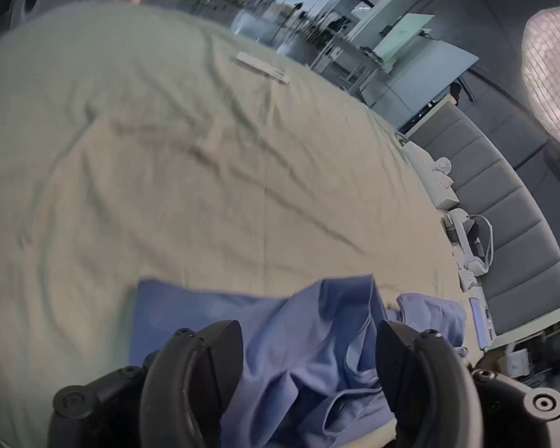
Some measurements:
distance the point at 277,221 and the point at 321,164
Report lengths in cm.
17.3 cm.
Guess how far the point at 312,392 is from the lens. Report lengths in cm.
14.0 cm.
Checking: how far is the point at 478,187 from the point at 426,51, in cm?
336.1 cm.
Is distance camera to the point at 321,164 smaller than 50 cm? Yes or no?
Yes.
